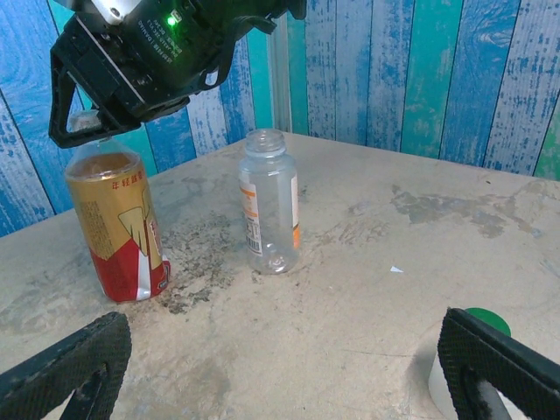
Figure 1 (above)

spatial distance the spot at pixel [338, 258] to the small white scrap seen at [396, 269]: 2.5 in
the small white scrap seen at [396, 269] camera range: 14.5 in
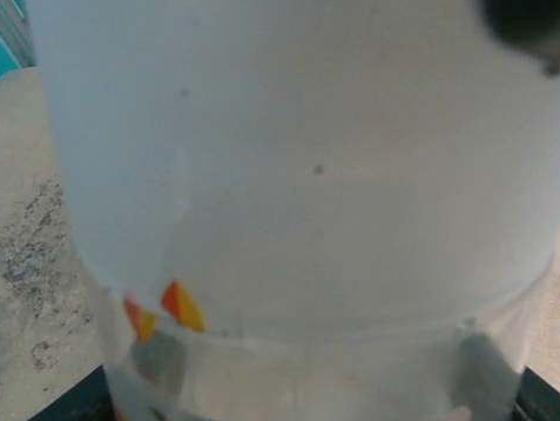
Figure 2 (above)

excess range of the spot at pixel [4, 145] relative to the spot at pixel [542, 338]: 11.8 in
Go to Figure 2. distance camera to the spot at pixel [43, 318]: 11.8 in
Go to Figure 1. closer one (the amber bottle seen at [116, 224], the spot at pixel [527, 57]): the amber bottle seen at [116, 224]
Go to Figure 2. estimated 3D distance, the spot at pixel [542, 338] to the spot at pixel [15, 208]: 15.9 in
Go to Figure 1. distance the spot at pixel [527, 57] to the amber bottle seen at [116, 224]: 25.0 in
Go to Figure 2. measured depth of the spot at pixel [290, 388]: 1.6 in
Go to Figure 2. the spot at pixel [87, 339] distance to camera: 11.0 in
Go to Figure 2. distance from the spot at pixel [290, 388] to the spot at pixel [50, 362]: 10.9 in
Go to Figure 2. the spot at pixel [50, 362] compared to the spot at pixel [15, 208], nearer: the spot at pixel [50, 362]
